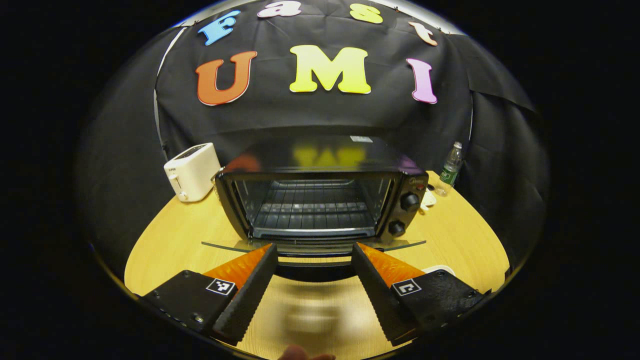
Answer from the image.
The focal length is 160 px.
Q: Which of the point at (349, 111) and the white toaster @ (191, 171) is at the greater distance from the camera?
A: That's the point at (349, 111).
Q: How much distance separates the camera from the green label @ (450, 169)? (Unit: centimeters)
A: About 35.9 cm.
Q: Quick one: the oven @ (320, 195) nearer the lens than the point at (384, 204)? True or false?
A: false
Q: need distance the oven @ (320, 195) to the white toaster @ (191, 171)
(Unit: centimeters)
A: The distance is about 37.9 cm.
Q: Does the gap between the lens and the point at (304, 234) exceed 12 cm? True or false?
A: true
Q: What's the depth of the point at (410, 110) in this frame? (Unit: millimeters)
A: Approximately 548 mm.
